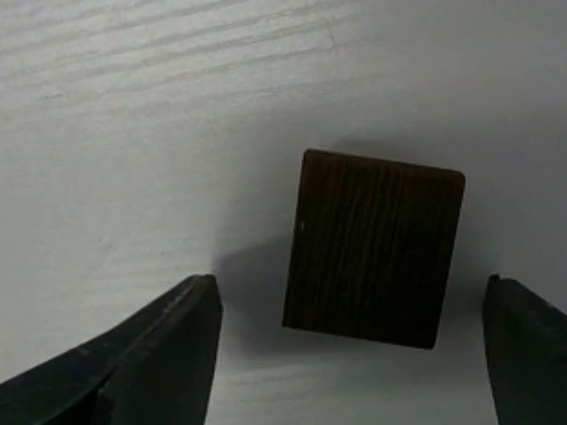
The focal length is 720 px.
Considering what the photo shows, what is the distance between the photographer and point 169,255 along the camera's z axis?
0.158m

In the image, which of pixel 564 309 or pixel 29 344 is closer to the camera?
pixel 564 309

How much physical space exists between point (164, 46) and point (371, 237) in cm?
5.7

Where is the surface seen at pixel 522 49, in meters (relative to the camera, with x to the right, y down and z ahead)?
(0.046, -0.032, 0.134)

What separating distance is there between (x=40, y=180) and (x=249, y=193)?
45 millimetres

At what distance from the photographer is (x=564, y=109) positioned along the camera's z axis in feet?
0.446

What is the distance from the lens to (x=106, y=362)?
0.326 feet

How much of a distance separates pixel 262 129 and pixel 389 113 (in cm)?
2.6

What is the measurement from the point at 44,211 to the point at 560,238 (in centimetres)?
11.0

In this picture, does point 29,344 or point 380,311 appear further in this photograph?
point 29,344

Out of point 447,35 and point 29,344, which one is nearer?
point 447,35

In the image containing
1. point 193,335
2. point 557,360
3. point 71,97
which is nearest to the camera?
point 557,360

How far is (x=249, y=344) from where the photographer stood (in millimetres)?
161

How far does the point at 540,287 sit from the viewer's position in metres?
0.147

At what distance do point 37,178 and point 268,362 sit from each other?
64 mm

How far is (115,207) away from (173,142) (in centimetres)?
2.0

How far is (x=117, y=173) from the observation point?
15.5cm

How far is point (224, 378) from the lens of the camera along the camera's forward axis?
0.164 meters

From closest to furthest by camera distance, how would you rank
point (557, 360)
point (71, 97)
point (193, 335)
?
point (557, 360) < point (193, 335) < point (71, 97)

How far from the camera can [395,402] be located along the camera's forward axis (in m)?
0.159

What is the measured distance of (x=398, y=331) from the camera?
0.136m

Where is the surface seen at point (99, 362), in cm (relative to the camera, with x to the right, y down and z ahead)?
(-2.5, 2.0, 10.0)

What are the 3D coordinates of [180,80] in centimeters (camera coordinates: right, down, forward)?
(-2.1, -2.7, 14.7)
